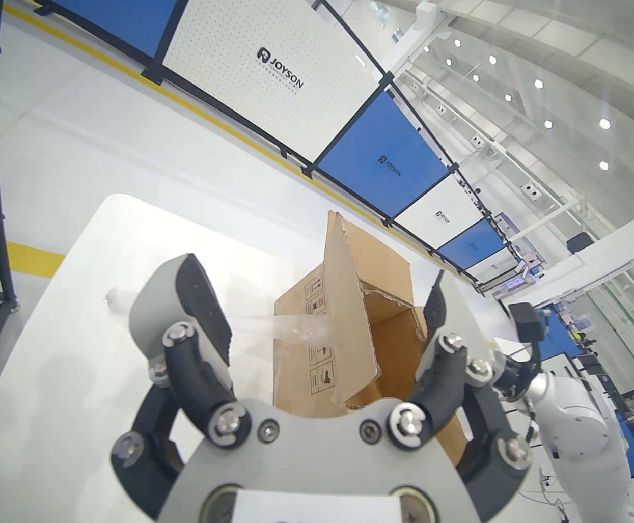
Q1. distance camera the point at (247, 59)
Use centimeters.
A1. 172.6 cm

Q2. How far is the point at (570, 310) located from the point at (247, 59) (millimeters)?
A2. 7062 mm

